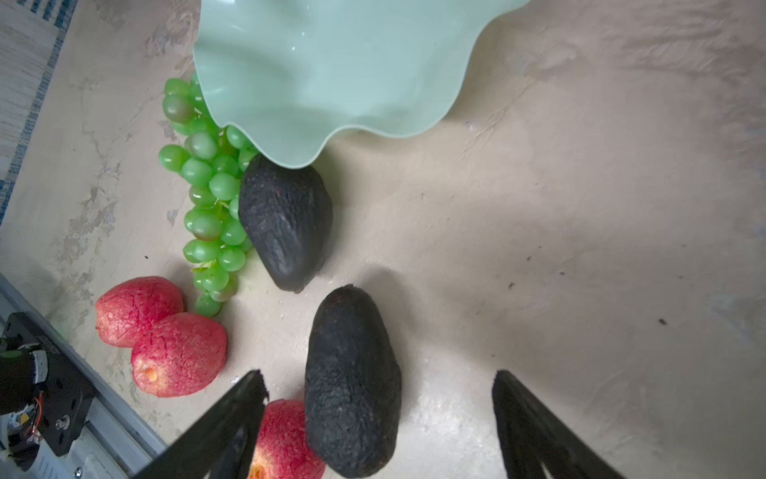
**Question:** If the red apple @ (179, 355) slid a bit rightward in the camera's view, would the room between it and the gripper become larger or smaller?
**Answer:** Smaller.

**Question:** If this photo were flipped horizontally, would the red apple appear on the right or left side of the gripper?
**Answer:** Right.

